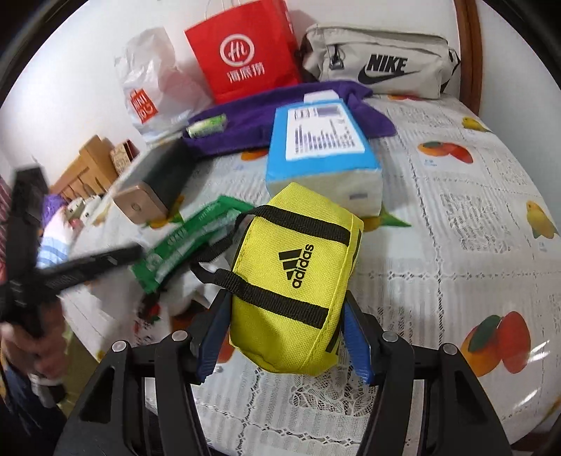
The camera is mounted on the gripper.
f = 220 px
Prompt: Which of these is closer to the viewer: the spot at pixel <327, 395> or the spot at pixel <355, 86>?
Response: spot at pixel <327, 395>

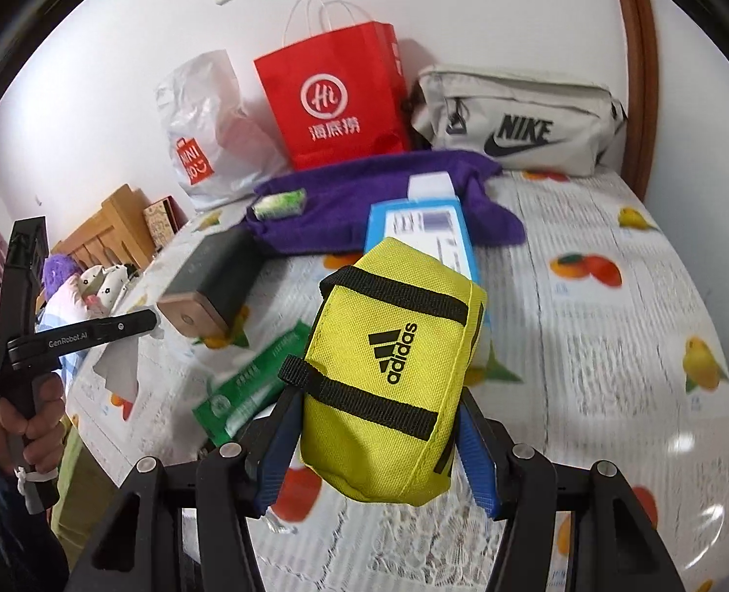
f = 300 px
Prompt: Which of these is closer to the viewer: the spot at pixel <600, 173> or the spot at pixel <259, 165>?
Response: spot at pixel <600, 173>

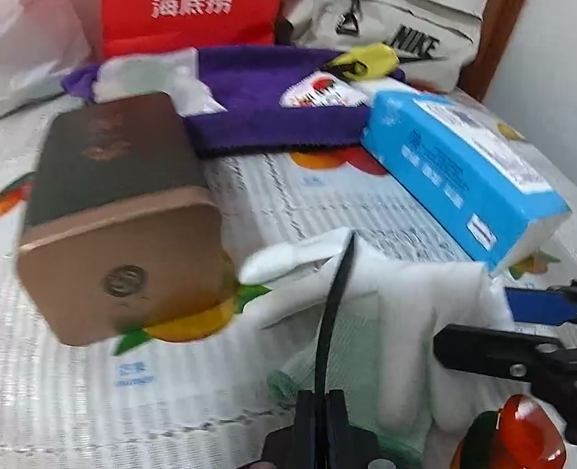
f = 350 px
Prompt: Which of these is closer to the viewer: the spot at pixel <74, 415> or the spot at pixel <467, 165>?
Response: spot at pixel <74, 415>

